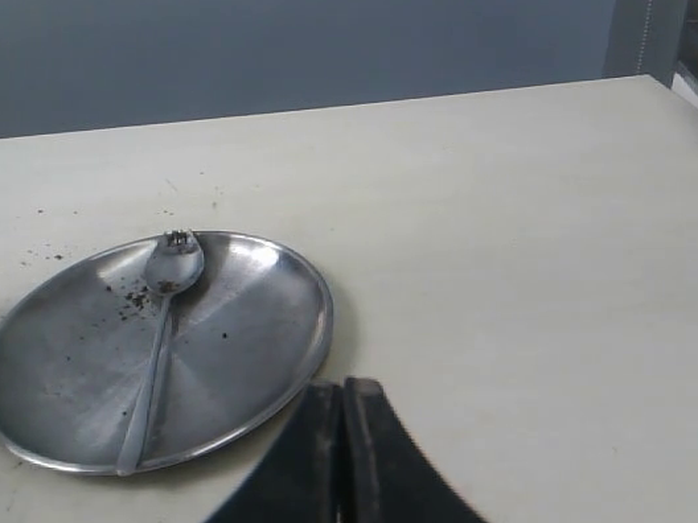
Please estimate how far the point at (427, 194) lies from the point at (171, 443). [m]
0.285
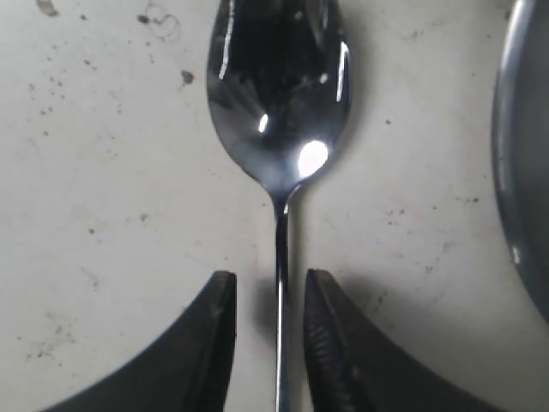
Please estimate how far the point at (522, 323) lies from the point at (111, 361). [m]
0.133
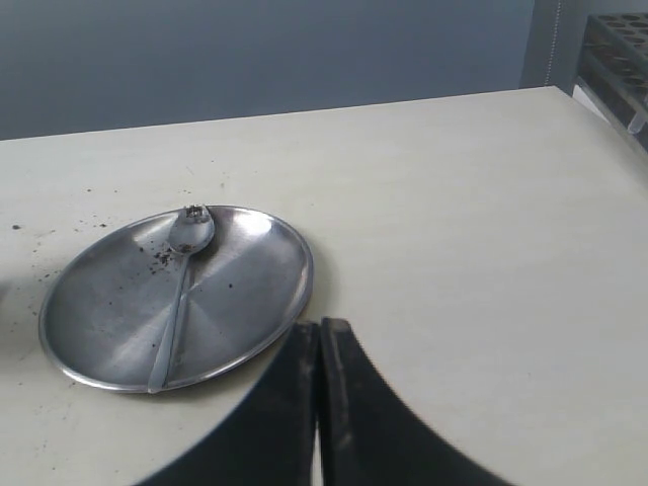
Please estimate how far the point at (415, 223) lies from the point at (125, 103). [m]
0.595
